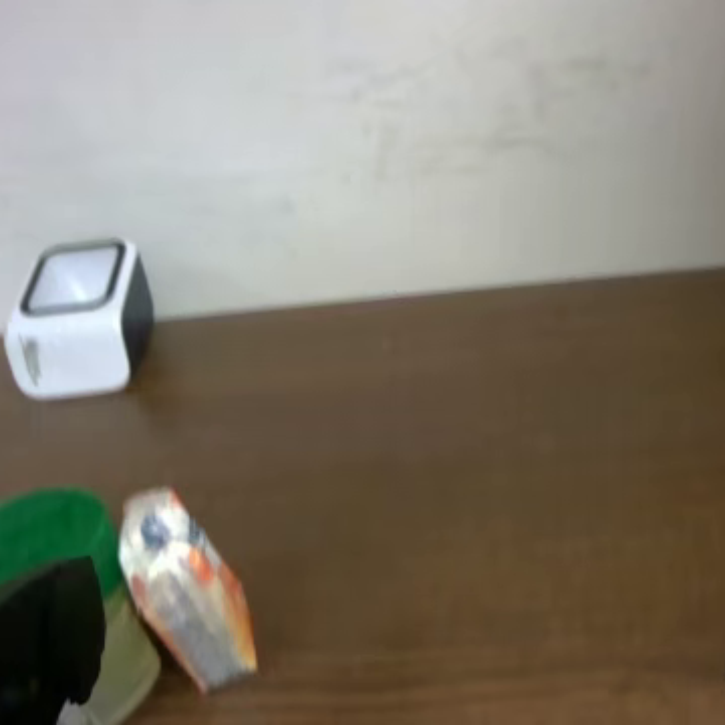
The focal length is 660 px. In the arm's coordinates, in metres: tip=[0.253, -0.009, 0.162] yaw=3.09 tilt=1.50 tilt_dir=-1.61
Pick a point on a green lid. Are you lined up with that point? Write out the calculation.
Green lid: pixel (45, 526)
Where the gripper would land if lowered straight down: below the image
Gap right in the image ≈ -0.154 m
Gap up in the image ≈ 0.125 m
Image right, in the arm's axes = (cos(yaw), sin(yaw)) = (cos(3.09), sin(3.09)) = (-0.999, 0.052)
Image up, in the arm's axes = (-sin(yaw), cos(yaw)) = (-0.052, -0.999)
Move = gap right × image right + gap up × image up = -0.154 × (-0.999, 0.052) + 0.125 × (-0.052, -0.999) = (0.147, -0.133) m
Target = tip + move = (0.253, -0.009) + (0.147, -0.133) = (0.400, -0.142) m
Length of the move = √(0.147² + (-0.133)²) = 0.198 m
Lined up (within 0.02 m)? 0.198 ≥ 0.02, so no
